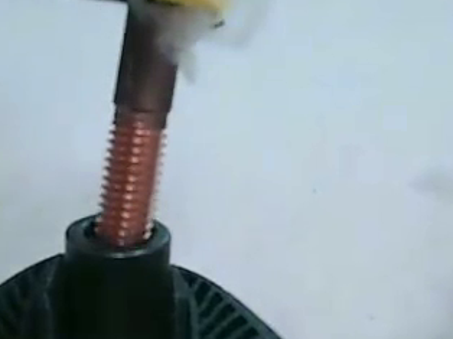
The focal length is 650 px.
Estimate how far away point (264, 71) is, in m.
0.320
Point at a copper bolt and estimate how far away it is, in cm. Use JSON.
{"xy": [144, 88], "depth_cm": 10.8}
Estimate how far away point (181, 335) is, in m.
0.116
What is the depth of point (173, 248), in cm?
21.9
